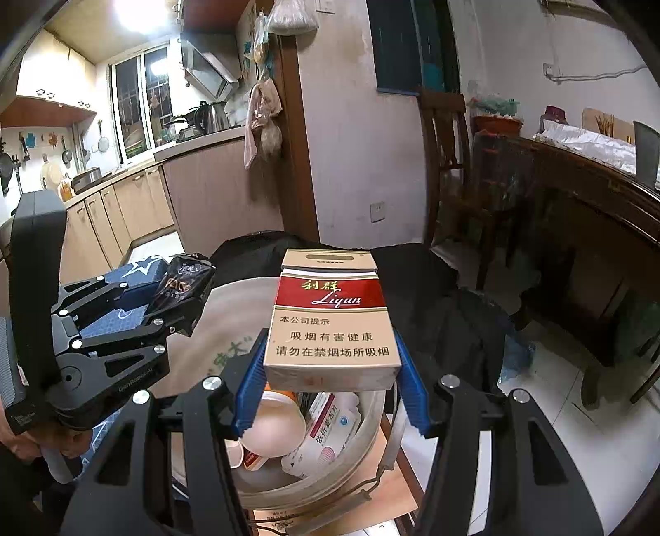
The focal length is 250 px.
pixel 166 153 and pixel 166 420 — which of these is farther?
pixel 166 153

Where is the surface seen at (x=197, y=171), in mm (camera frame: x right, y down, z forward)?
(-586, -439, 917)

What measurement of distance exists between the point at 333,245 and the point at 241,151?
59.6cm

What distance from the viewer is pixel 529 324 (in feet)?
2.753

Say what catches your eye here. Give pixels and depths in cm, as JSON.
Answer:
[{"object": "tissue pack", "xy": [182, 285], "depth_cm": 18.0}]

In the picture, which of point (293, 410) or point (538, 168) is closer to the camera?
point (293, 410)

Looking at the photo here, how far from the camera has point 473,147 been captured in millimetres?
1155

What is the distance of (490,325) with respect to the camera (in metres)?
0.647

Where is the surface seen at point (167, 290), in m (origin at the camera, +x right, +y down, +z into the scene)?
(-0.136, 0.015, 0.176)

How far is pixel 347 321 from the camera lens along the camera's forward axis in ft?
0.364

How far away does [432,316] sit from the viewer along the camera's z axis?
728 millimetres

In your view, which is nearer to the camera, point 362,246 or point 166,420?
point 166,420

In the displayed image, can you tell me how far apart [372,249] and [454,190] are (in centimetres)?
55.8

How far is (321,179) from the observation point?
93.4 centimetres

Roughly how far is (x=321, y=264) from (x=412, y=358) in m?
0.075

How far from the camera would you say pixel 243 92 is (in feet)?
4.119

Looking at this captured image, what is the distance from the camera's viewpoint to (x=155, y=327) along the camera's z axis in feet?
0.417

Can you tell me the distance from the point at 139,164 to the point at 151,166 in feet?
0.884
